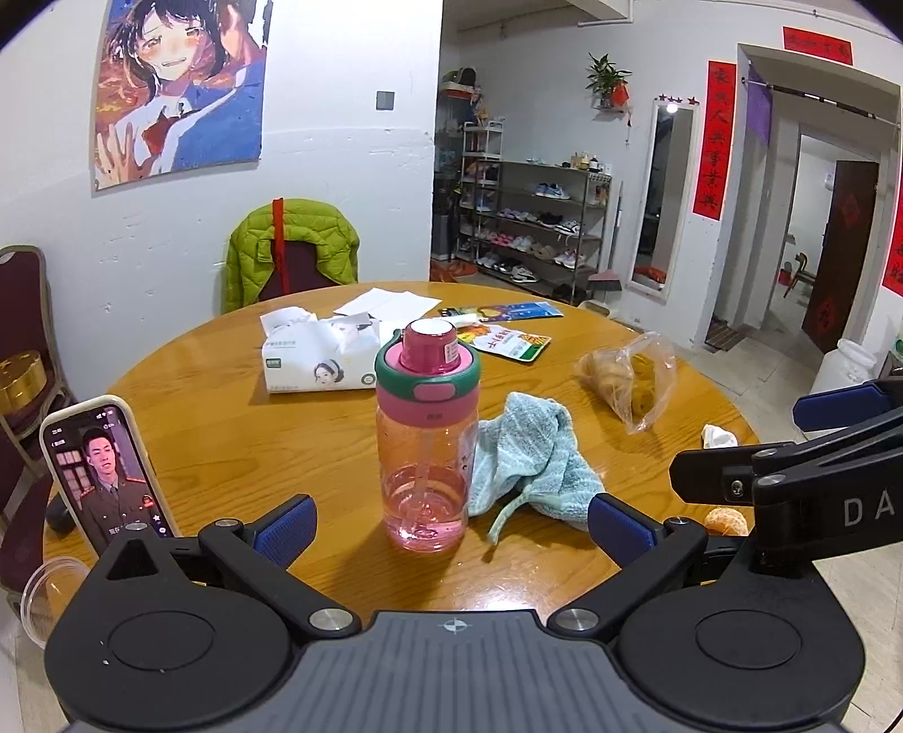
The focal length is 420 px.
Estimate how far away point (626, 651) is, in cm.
5.0
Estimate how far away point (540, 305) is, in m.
0.834
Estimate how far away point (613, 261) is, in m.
2.858
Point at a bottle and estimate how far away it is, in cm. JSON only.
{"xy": [428, 435], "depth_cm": 25.8}
